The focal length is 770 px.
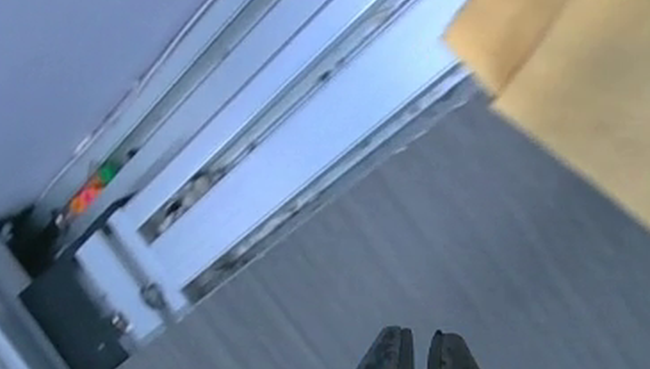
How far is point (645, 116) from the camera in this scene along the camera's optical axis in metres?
0.175

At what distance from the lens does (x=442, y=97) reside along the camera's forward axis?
233mm

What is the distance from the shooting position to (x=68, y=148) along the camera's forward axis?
0.363 m

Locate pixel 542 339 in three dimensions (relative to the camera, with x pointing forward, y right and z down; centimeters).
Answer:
(21.7, 6.4, 4.5)

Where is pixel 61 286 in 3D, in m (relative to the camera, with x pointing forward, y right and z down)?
(0.360, -0.117, 0.046)

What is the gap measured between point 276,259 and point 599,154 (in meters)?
0.120

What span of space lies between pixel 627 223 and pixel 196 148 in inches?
6.50

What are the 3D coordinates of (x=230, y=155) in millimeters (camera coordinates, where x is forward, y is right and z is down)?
(295, -34, -10)

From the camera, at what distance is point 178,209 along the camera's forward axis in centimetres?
31.1

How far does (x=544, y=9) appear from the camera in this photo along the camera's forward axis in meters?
0.188

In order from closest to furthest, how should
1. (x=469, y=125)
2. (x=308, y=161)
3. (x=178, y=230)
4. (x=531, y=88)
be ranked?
(x=531, y=88) → (x=469, y=125) → (x=308, y=161) → (x=178, y=230)

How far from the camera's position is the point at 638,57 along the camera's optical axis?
17.3 centimetres

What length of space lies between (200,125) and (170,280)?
0.064 meters

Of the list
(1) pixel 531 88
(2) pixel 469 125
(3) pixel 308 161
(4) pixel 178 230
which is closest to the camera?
(1) pixel 531 88

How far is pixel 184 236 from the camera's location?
1.019 feet

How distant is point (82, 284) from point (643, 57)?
0.264 m

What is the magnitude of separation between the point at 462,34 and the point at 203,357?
0.163m

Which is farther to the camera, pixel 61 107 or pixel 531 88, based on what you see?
pixel 61 107

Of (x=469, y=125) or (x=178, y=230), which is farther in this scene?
(x=178, y=230)

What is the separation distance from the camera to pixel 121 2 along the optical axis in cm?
27.1

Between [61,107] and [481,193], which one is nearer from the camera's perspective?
[481,193]

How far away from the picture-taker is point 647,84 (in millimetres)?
173

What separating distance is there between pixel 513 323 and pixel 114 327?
0.197m
